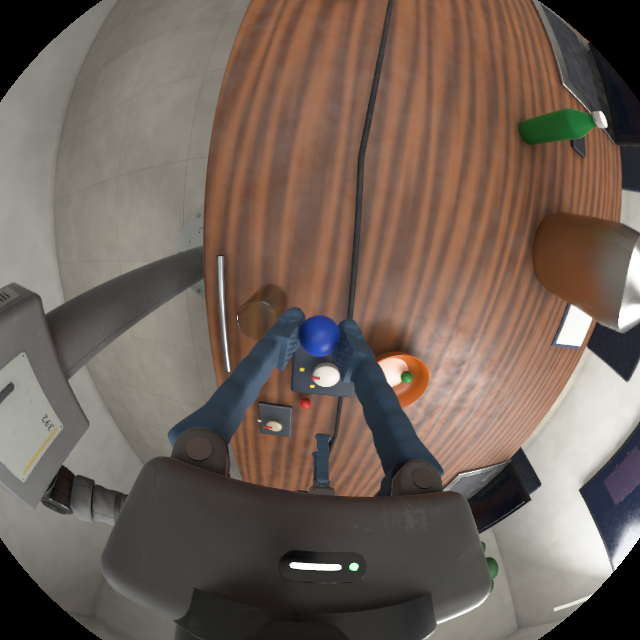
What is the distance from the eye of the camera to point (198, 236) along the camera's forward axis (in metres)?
0.99

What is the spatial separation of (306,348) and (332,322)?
2.5cm

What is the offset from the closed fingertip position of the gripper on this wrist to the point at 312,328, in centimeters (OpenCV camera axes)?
(-0.4, -0.4, -2.6)

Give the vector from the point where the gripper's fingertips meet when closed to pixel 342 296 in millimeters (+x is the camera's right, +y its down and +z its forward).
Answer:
(46, -57, 289)

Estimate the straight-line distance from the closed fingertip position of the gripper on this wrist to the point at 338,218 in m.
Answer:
0.30

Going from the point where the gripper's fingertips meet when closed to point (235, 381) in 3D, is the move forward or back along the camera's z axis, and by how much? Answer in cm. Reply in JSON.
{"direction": "back", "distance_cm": 8.1}

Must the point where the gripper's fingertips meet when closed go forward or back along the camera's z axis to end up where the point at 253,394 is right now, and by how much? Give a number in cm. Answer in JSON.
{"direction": "back", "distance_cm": 7.0}

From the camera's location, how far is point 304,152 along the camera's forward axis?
34.8cm

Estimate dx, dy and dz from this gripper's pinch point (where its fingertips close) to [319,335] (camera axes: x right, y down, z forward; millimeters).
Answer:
(1, 0, -28)

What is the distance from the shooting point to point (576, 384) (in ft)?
5.05

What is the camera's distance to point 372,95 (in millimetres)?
279

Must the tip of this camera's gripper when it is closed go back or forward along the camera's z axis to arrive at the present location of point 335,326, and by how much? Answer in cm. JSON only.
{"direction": "back", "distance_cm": 2.0}

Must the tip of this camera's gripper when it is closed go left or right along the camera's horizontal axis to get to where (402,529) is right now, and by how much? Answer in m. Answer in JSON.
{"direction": "right", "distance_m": 0.022}

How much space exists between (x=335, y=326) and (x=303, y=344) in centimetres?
2.5

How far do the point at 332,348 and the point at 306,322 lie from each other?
0.081 ft

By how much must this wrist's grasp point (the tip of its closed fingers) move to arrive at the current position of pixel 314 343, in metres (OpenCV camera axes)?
(-0.003, 0.006, -0.027)

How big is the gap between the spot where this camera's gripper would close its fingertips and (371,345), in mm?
359

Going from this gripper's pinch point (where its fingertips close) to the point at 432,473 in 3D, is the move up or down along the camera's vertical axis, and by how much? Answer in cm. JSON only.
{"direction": "down", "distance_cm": 4.7}

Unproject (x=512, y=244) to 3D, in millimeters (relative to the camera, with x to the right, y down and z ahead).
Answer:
(449, -176, 394)

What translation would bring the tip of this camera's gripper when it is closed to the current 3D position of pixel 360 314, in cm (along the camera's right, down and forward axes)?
(8.5, -2.1, 30.5)
